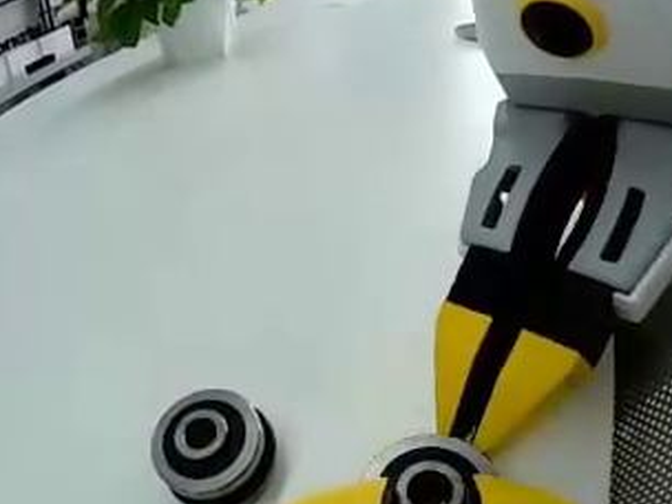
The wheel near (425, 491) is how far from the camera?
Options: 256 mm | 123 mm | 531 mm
123 mm
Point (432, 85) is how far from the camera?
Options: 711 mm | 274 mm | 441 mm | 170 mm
441 mm
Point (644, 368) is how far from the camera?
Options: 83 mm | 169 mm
169 mm
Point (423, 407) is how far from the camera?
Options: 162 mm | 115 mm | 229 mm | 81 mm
162 mm
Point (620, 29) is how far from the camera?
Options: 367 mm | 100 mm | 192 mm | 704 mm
100 mm
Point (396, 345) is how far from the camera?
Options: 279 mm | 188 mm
188 mm
